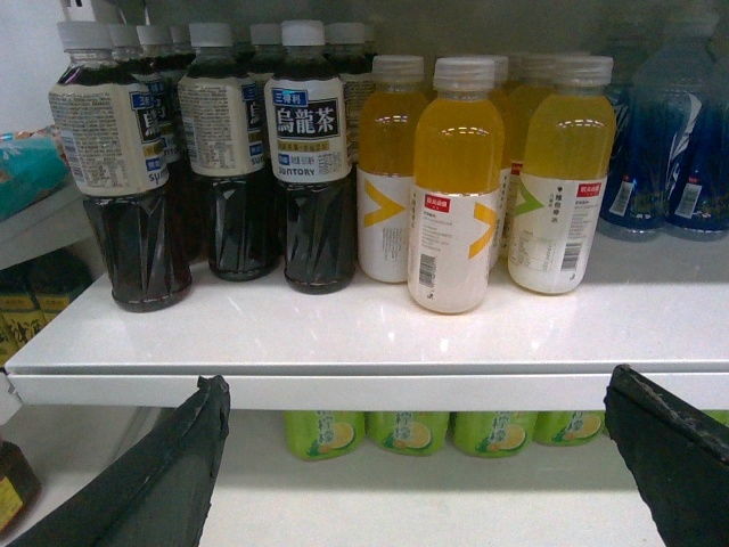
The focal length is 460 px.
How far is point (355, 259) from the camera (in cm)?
43.3
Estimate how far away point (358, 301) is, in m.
0.38
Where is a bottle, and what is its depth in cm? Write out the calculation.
Location: (459, 133)
Edges: (449, 313), (464, 57)
Size in the image = sqrt((464 - 449)**2 + (313 - 57)**2) = 256 px
Physical size ~ 18.2 cm
Distance = focal length * physical size / size in the image = 460 * 18.2 / 256 = 32.7 cm
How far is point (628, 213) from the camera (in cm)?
48.5
